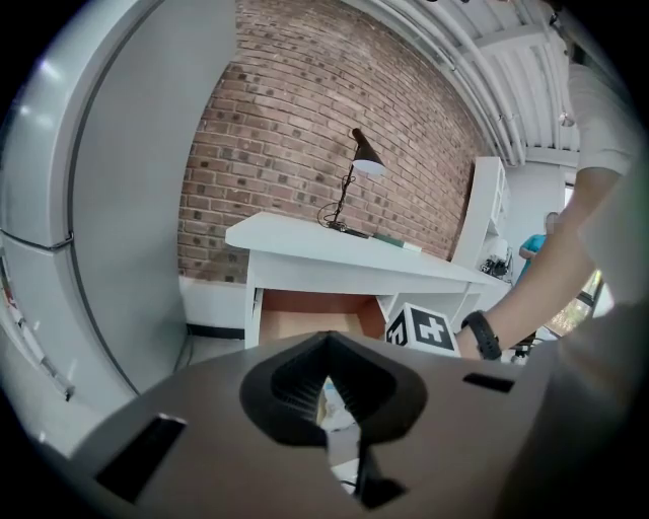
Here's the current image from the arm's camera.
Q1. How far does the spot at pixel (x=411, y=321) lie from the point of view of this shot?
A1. 0.175 metres

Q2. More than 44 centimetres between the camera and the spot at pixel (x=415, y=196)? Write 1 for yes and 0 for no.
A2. 1

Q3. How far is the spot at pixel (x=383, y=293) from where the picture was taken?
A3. 0.332 metres

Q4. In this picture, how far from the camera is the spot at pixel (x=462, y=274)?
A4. 0.504 metres

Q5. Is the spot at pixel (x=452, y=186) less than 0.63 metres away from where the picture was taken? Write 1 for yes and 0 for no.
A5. 0

